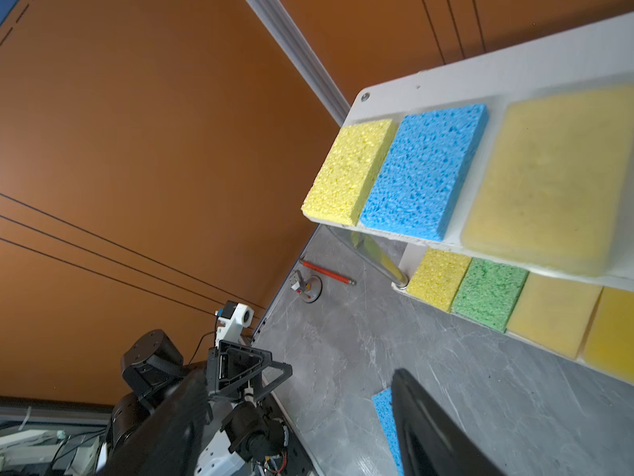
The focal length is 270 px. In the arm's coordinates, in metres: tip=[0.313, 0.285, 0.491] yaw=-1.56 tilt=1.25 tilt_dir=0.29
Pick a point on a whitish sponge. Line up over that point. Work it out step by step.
Whitish sponge: at (546, 205)
Where the gripper would land: (508, 438)
Error right in the picture ≈ 0.111 m
Error up in the picture ≈ 0.093 m
Picture right, in the arm's axes = (cos(yaw), sin(yaw)) = (cos(-1.56), sin(-1.56)) = (0.011, -1.000)
Picture up, in the arm's axes = (-sin(yaw), cos(yaw)) = (1.000, 0.011)
Move = error right * picture right + error up * picture up = 0.111 * (0.011, -1.000) + 0.093 * (1.000, 0.011) = (0.094, -0.110) m
Target = tip + move = (0.313, 0.285) + (0.094, -0.110) = (0.407, 0.175) m
Length of the move = sqrt(0.094^2 + (-0.110)^2) = 0.145 m
Lined up already (within 0.02 m)? 0.145 >= 0.02, so no
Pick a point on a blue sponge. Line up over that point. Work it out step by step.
Blue sponge: at (419, 182)
Where the gripper would land: (508, 438)
Error right in the picture ≈ 0.051 m (as if seen from straight overhead; perspective puts the point's pixel left of the landing spot)
Error up in the picture ≈ 0.159 m
Picture right, in the arm's axes = (cos(yaw), sin(yaw)) = (cos(-1.56), sin(-1.56)) = (0.011, -1.000)
Picture up, in the arm's axes = (-sin(yaw), cos(yaw)) = (1.000, 0.011)
Move = error right * picture right + error up * picture up = 0.051 * (0.011, -1.000) + 0.159 * (1.000, 0.011) = (0.160, -0.049) m
Target = tip + move = (0.313, 0.285) + (0.160, -0.049) = (0.473, 0.236) m
Length of the move = sqrt(0.160^2 + (-0.049)^2) = 0.167 m
Lined up already (within 0.02 m)? 0.167 >= 0.02, so no
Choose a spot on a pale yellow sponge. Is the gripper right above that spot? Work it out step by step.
Pale yellow sponge: at (335, 202)
Where the gripper would land: (508, 438)
Error right in the picture ≈ -0.034 m
Error up in the picture ≈ 0.189 m
Picture right, in the arm's axes = (cos(yaw), sin(yaw)) = (cos(-1.56), sin(-1.56)) = (0.011, -1.000)
Picture up, in the arm's axes = (-sin(yaw), cos(yaw)) = (1.000, 0.011)
Move = error right * picture right + error up * picture up = -0.034 * (0.011, -1.000) + 0.189 * (1.000, 0.011) = (0.189, 0.036) m
Target = tip + move = (0.313, 0.285) + (0.189, 0.036) = (0.502, 0.321) m
Length of the move = sqrt(0.189^2 + 0.036^2) = 0.192 m
Lined up (within 0.02 m)? 0.192 >= 0.02, so no
